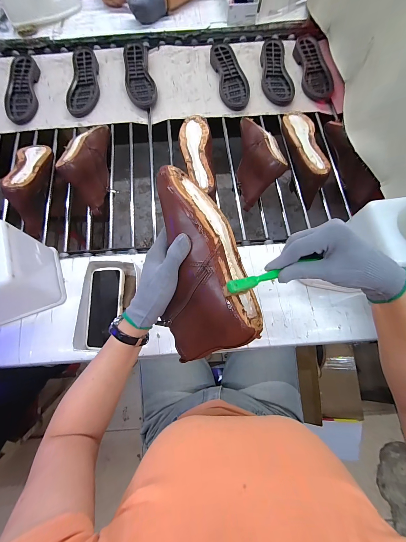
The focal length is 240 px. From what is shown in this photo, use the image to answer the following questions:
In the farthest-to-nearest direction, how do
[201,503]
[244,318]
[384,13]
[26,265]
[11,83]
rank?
[11,83]
[384,13]
[26,265]
[244,318]
[201,503]

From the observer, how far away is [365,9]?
0.604 m

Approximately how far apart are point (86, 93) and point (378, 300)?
0.989 m

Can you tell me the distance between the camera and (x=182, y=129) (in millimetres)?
664

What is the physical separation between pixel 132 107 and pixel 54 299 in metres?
0.649

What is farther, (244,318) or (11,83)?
(11,83)

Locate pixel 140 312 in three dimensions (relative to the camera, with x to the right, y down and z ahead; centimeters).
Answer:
(-8.0, 5.3, 31.1)

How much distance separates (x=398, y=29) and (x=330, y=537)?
867 millimetres

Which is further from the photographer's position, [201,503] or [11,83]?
[11,83]

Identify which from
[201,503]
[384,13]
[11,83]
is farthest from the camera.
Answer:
[11,83]

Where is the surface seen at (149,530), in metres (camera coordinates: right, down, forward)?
(-0.040, 0.197, 0.183)

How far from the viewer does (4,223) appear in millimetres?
437

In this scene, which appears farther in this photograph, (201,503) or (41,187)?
(41,187)

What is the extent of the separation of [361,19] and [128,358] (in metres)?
0.963

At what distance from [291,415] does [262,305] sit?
0.837 ft

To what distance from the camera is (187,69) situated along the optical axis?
83.5cm

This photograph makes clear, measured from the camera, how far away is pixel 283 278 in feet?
0.945

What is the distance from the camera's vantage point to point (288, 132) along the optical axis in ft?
2.165

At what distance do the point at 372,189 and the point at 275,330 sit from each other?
42.8 centimetres

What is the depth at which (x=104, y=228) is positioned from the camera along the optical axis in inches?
25.64

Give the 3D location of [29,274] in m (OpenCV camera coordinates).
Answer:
(-0.325, 0.006, 0.450)

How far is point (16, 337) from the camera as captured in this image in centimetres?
52.7

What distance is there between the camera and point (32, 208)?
1.960 feet
